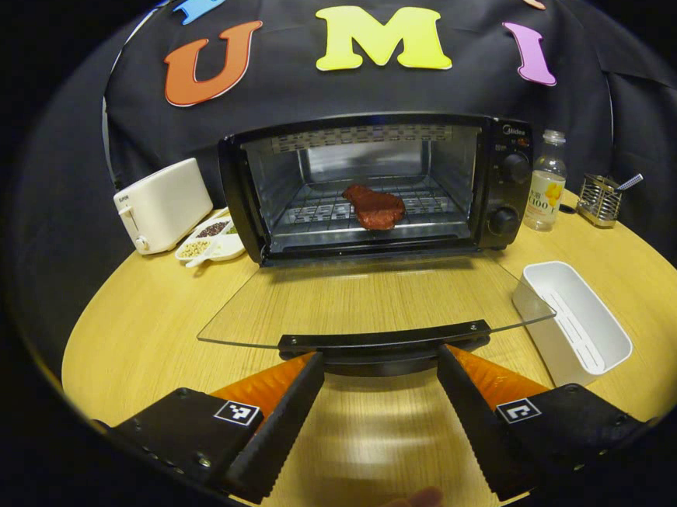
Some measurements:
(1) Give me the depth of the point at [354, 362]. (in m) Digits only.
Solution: 0.139
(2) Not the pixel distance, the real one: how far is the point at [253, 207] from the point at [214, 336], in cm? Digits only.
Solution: 16.3
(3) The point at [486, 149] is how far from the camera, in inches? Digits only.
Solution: 7.3
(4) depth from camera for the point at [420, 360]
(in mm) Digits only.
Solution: 132
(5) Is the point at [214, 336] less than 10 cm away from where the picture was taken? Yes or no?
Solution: No
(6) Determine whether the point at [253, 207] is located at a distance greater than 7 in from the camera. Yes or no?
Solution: Yes
